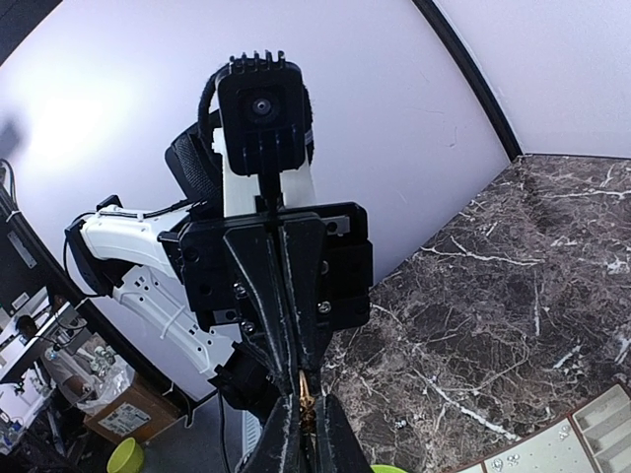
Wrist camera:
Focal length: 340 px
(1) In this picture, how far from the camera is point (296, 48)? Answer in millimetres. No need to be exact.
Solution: 608 mm
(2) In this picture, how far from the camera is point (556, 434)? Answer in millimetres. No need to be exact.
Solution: 207 mm
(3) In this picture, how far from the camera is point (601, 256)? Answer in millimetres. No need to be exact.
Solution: 329 mm
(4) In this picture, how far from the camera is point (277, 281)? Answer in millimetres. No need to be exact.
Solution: 127 mm
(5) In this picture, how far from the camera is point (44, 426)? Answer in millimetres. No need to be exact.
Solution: 2329 mm
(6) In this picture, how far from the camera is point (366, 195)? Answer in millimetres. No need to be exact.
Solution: 693 mm
